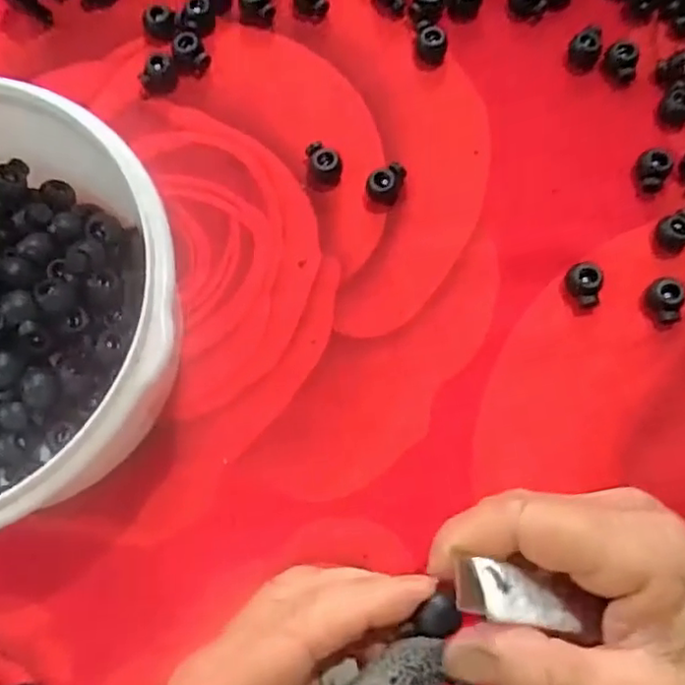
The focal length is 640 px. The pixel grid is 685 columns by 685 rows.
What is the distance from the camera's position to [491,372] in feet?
0.911

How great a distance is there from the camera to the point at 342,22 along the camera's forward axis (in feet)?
1.054

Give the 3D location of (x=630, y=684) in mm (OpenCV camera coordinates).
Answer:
(78, 93, 174)

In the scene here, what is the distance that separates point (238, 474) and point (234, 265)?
0.308 feet

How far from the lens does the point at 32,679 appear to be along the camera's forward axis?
250mm

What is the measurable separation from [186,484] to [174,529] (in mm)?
19

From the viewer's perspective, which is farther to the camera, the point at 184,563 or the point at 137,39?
the point at 137,39

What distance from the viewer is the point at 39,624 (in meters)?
0.255

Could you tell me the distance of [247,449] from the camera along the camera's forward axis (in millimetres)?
273

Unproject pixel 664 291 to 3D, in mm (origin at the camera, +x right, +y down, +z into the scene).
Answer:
(138, -22, 275)

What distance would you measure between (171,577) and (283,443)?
70 mm

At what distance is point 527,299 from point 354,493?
0.375 ft

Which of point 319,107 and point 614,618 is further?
point 319,107

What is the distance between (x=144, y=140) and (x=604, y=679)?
285mm

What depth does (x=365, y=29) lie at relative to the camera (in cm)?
32.0

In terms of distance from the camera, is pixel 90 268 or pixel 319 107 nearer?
pixel 90 268

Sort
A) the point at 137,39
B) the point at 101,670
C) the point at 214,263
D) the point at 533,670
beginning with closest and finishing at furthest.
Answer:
1. the point at 533,670
2. the point at 101,670
3. the point at 214,263
4. the point at 137,39

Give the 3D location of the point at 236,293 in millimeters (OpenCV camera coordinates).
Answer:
(-48, -22, 290)

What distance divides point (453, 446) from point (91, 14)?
0.924 ft

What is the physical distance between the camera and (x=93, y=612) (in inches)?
10.02

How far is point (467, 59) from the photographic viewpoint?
316 mm

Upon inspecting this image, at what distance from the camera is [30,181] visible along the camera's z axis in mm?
277

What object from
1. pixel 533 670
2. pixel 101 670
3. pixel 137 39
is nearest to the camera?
pixel 533 670
